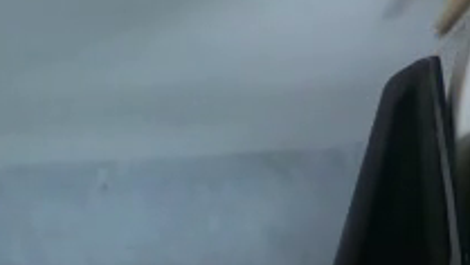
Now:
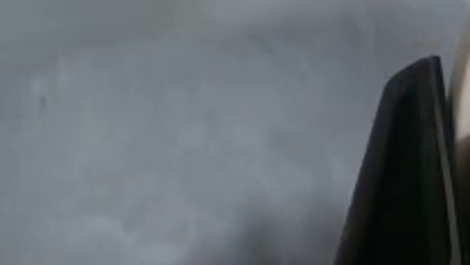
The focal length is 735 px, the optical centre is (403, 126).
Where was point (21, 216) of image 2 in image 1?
out of view
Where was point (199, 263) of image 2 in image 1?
out of view
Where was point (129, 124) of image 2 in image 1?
[167, 210]
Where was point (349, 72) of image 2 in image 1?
[334, 187]
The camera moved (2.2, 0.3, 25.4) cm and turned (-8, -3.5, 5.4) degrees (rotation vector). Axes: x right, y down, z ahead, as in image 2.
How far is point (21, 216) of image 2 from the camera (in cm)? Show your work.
In image 1: out of view, so can't triangulate
Depth ~ 65.3 cm
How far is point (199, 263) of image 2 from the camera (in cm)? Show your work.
In image 1: out of view, so can't triangulate
Depth ~ 67.7 cm
